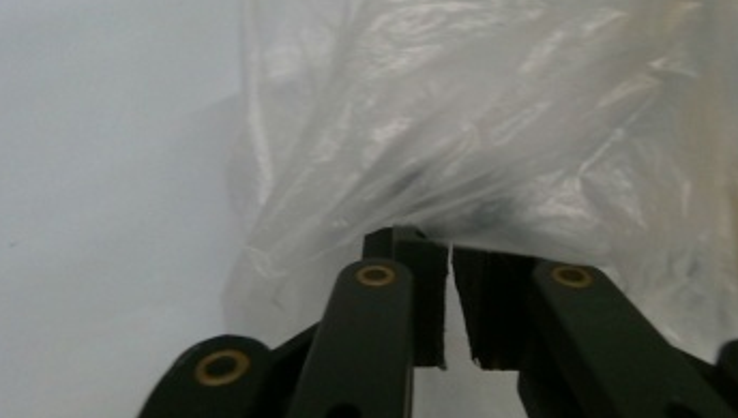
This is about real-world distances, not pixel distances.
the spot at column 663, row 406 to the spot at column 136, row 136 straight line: 4.8 inches
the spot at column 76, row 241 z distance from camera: 4.3 inches
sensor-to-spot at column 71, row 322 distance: 4.1 inches
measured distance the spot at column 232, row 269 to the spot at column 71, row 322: 1.4 inches
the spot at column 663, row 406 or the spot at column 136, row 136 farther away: the spot at column 136, row 136
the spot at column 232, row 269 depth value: 4.3 inches
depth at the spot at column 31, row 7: 5.0 inches
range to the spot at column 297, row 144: 4.5 inches
